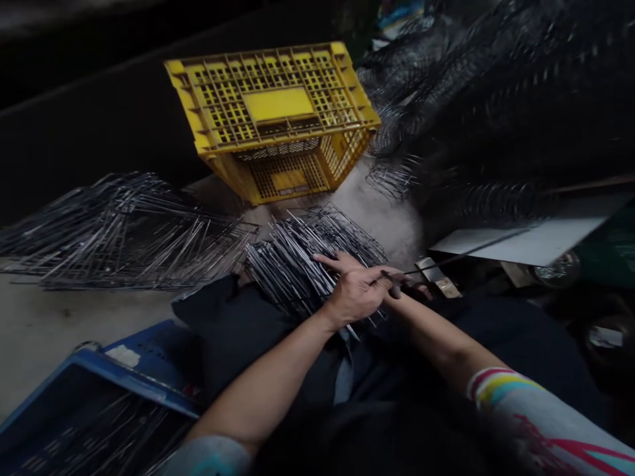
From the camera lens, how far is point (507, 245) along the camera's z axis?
60.5 cm

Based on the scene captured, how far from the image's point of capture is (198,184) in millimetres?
765

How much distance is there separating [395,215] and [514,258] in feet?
1.409

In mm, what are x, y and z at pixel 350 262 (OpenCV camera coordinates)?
(72, 72, 456)

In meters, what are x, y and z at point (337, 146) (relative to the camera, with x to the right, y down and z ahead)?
(0.062, -0.375, 0.637)

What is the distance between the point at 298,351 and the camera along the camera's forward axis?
259mm

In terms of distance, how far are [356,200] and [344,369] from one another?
2.384 feet

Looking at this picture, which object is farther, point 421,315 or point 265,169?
point 265,169

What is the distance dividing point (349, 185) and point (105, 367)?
98.3 centimetres

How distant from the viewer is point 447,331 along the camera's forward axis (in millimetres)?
309

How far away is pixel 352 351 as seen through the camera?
417 mm

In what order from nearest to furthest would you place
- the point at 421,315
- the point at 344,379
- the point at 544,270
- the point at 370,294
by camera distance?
the point at 370,294 < the point at 421,315 < the point at 344,379 < the point at 544,270

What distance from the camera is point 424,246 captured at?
0.879 metres

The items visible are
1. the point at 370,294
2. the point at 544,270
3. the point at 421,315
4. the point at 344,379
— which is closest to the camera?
the point at 370,294

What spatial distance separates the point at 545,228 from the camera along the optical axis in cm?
59.4

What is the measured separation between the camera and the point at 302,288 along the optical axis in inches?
18.76

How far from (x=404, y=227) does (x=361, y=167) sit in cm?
37.7

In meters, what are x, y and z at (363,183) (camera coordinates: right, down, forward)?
(0.191, -0.300, 0.858)

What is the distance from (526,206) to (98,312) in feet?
5.033

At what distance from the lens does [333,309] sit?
0.258m

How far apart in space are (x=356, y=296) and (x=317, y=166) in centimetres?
74.2

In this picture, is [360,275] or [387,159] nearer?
[360,275]

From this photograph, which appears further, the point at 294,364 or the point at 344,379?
the point at 344,379
